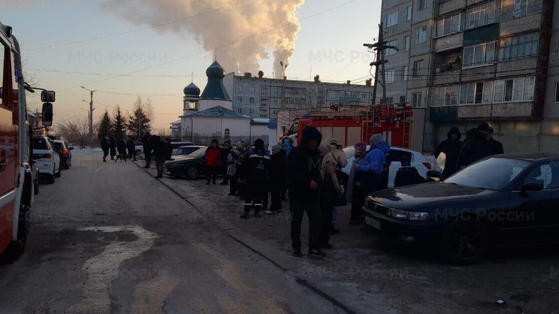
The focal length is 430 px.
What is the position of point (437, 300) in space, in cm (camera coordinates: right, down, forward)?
(174, 159, 475)

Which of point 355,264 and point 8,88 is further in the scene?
point 355,264

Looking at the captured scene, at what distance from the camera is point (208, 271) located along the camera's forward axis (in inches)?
220

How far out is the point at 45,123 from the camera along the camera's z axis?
7.50 metres

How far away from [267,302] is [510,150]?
3278 cm

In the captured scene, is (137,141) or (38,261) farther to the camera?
(137,141)

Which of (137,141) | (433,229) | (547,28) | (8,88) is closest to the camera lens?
(8,88)

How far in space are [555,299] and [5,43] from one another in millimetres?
7038

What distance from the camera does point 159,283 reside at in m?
5.03

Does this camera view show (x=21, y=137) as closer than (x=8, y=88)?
No

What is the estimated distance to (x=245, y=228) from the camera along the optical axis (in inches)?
328

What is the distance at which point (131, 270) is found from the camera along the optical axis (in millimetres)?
5516

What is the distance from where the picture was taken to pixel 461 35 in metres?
35.8

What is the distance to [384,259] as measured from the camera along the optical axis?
6.29 m

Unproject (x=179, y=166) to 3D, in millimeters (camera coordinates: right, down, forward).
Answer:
(-4110, 409, 17312)

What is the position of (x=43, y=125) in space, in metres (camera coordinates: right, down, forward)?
(-4.30, -0.57, 7.61)

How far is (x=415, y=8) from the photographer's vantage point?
40818 mm

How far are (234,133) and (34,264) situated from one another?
5909 centimetres

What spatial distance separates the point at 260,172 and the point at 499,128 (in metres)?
29.1

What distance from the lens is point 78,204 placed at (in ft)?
35.0

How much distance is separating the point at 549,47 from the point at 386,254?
97.1ft

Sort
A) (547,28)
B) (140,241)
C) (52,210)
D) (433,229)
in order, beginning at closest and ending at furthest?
(433,229)
(140,241)
(52,210)
(547,28)

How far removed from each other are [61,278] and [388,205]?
452 centimetres
